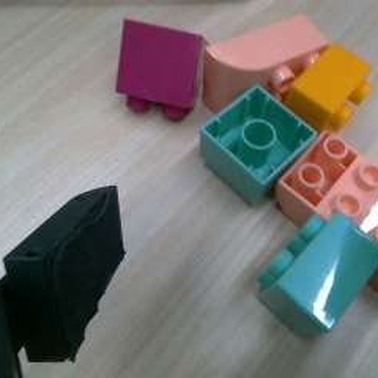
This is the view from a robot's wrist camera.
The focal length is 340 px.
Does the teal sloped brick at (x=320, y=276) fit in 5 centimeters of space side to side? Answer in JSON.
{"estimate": true}
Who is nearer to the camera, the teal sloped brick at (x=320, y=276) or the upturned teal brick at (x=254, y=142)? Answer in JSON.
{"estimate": "teal sloped brick"}
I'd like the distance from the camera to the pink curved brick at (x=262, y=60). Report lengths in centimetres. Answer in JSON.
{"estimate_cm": 13.1}
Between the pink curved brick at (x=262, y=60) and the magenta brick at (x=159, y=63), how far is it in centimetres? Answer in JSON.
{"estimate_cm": 4.1}
